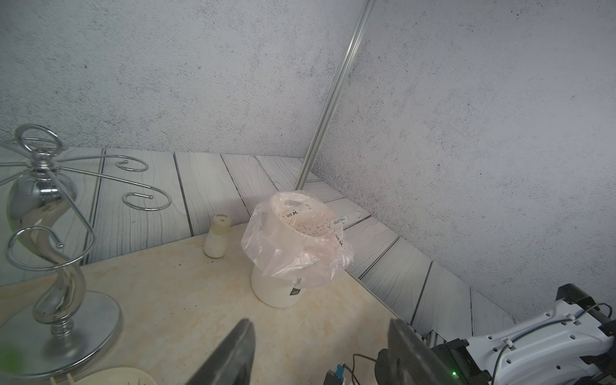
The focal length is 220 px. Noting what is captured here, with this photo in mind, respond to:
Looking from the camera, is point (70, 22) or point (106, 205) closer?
point (70, 22)

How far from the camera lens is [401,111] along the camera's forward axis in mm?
711

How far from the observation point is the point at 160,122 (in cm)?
46.2

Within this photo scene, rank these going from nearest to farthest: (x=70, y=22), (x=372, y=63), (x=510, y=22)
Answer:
(x=70, y=22), (x=510, y=22), (x=372, y=63)

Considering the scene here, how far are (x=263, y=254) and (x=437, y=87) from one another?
66.7 centimetres

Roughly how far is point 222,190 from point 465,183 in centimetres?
73.5

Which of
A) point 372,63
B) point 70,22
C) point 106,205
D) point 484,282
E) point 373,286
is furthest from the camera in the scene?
point 373,286

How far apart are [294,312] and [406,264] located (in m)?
0.430

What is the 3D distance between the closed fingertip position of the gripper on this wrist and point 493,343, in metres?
0.397

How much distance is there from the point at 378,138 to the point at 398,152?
88mm

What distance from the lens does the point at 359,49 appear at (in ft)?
2.493

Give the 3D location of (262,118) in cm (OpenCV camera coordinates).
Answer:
(-16.0, -24.4, 65.6)

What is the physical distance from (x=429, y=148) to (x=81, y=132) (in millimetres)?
833

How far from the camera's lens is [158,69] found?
0.413m

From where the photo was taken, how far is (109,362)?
36.1 cm

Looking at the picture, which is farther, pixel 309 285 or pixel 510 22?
pixel 510 22

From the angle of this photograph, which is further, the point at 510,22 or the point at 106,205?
the point at 510,22

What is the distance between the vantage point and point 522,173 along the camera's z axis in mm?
563

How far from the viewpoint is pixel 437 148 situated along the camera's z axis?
667mm

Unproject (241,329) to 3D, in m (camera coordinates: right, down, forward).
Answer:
(-0.029, 0.046, 0.084)

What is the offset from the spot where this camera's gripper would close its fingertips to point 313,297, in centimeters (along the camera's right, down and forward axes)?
(-0.7, 21.5, 55.6)

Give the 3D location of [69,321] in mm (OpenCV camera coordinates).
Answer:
(-400, 177, 348)

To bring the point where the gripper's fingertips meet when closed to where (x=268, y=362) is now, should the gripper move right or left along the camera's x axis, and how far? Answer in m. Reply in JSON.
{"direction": "left", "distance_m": 0.101}

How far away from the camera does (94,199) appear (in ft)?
1.437

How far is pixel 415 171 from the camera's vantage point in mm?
713

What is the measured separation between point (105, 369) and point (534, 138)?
1.006m

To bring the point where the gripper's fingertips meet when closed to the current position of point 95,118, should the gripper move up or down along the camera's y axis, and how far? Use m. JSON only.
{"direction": "up", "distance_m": 0.194}
